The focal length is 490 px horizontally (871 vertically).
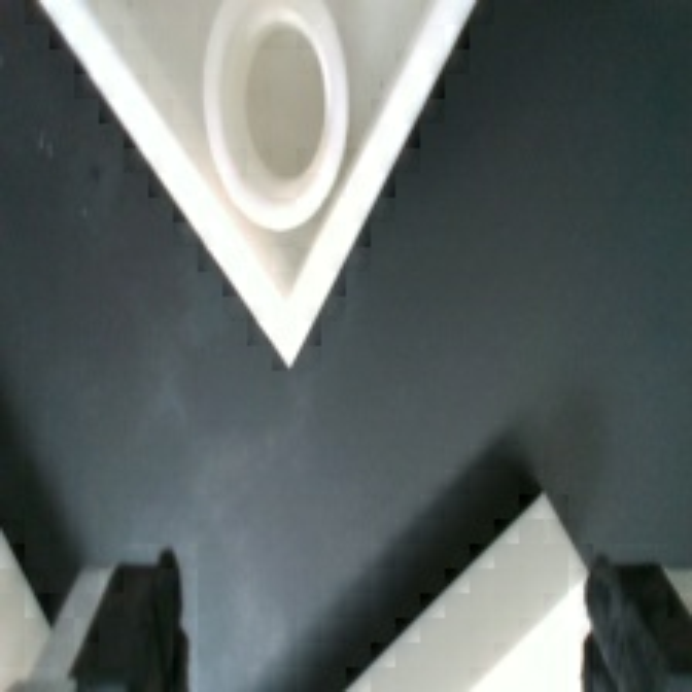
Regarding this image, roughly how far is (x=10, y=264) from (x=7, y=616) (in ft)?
0.186

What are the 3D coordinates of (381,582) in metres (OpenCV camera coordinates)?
(0.010, 0.045, 0.161)

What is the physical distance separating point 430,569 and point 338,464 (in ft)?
0.122

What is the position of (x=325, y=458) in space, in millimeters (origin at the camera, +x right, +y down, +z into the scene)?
(-8, 21, 154)

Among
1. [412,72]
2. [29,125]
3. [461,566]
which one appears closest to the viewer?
[412,72]

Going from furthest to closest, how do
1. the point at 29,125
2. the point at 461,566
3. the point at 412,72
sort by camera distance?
the point at 461,566, the point at 29,125, the point at 412,72

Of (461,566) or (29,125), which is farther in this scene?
(461,566)

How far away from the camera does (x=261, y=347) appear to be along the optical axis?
0.148 metres

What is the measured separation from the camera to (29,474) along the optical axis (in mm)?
150

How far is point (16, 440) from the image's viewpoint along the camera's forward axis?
0.148 m

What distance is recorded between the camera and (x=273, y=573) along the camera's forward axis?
15.9 centimetres

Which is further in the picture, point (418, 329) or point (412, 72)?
point (418, 329)

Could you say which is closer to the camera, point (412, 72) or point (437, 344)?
point (412, 72)

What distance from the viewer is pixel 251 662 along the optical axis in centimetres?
16.3

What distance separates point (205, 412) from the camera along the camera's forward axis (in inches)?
5.92

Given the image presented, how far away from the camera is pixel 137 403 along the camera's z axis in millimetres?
149

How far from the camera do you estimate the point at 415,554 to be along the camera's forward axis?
0.160 metres

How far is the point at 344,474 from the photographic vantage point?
0.155m

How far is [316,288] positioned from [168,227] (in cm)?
5.2

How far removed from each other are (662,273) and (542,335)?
0.039 meters

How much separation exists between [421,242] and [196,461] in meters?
0.079

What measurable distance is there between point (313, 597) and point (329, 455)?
2.9cm

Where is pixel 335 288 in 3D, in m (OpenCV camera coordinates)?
(-0.005, -0.009, 0.147)
